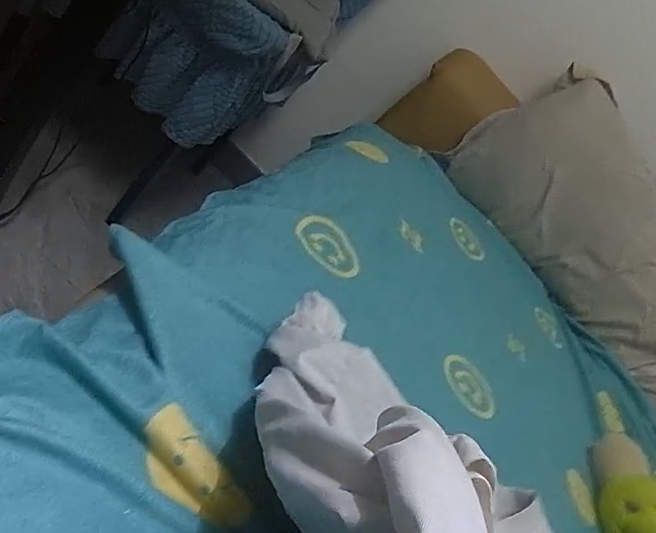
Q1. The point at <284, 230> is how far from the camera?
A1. Approx. 24.4 in

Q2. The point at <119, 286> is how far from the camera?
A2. Approx. 17.6 in

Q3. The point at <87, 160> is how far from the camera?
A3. Approx. 45.9 in

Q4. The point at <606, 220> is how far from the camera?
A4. Approx. 43.9 in

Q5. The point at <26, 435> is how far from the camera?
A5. Approx. 11.4 in

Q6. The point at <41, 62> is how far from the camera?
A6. Approx. 30.1 in

